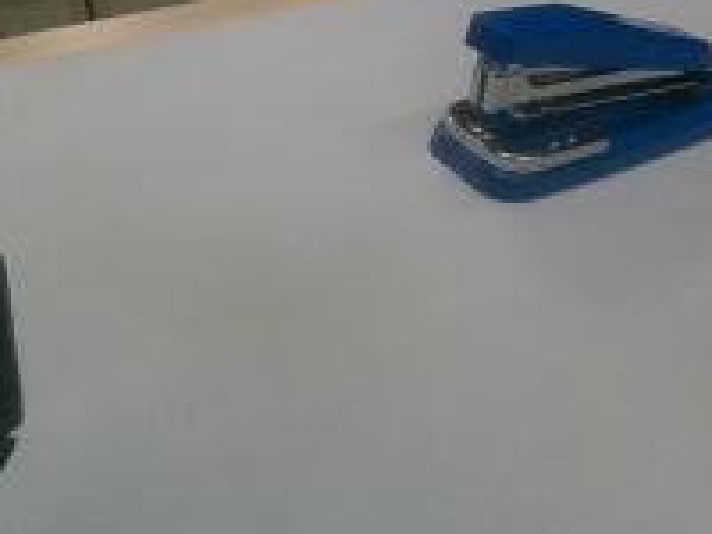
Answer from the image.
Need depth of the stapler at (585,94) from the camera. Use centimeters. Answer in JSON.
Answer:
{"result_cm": 30.6}
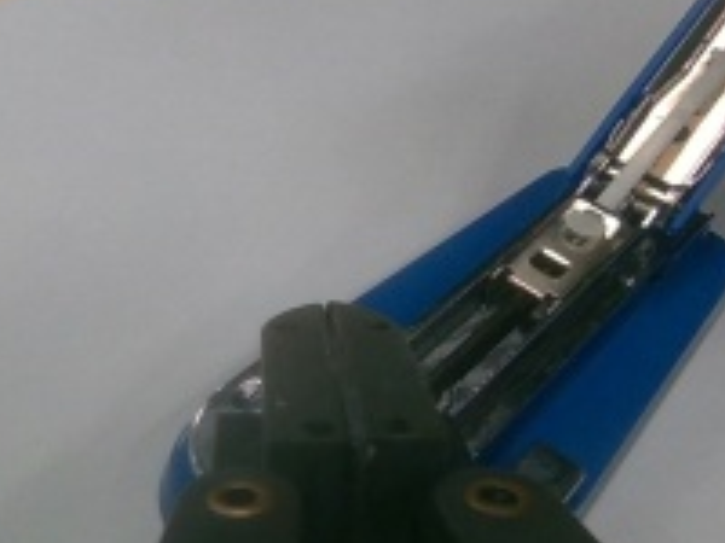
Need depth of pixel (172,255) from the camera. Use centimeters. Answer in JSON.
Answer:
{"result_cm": 17.4}
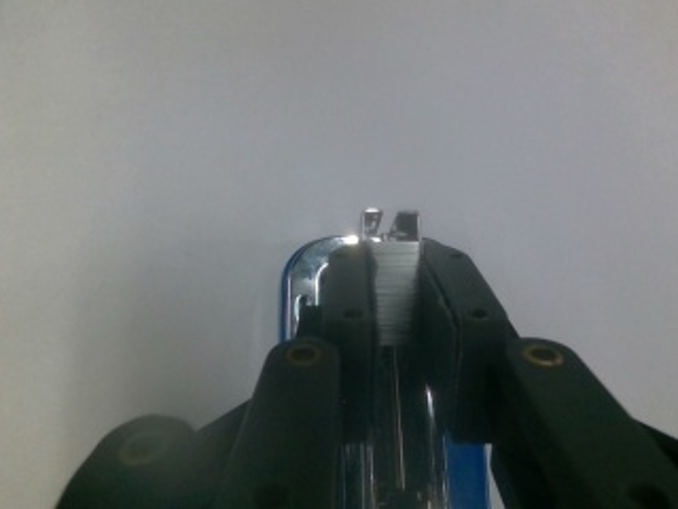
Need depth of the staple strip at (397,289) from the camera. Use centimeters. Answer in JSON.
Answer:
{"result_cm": 9.3}
